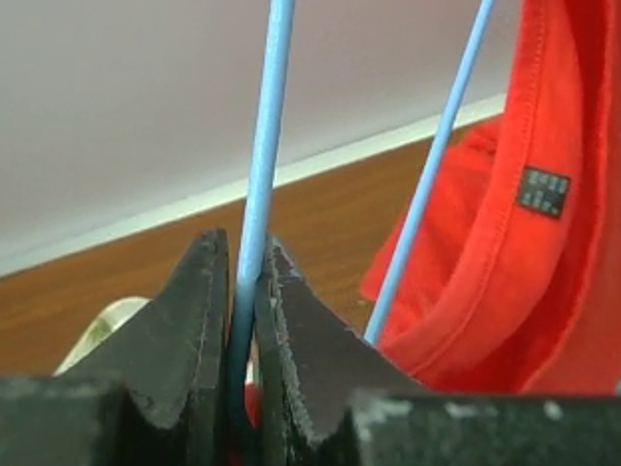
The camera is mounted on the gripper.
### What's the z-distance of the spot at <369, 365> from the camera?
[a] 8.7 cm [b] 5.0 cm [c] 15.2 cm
[a]

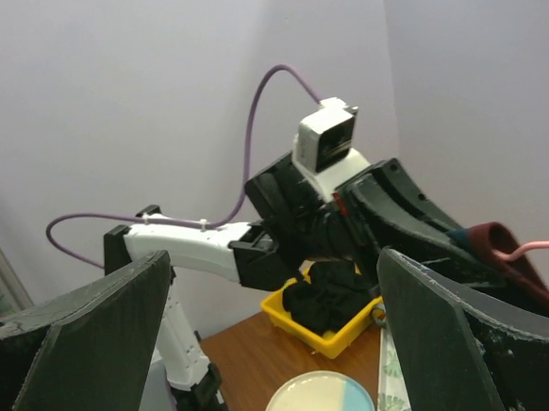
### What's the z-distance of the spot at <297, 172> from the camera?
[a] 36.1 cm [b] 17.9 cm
[a]

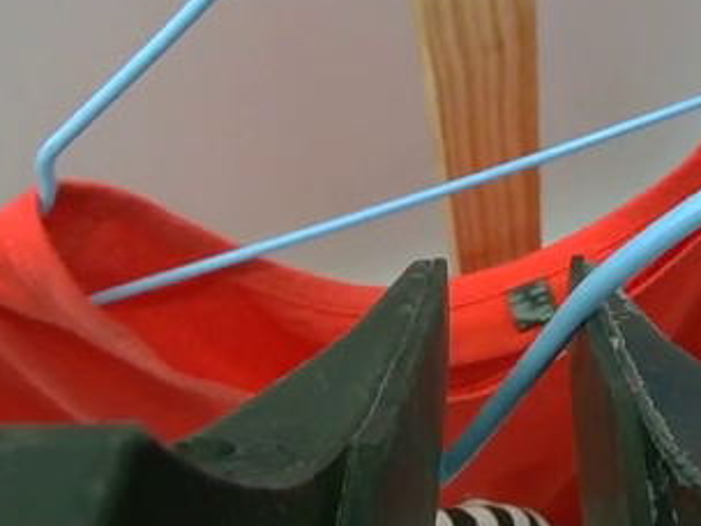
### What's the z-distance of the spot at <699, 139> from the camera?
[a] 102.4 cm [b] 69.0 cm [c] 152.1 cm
[b]

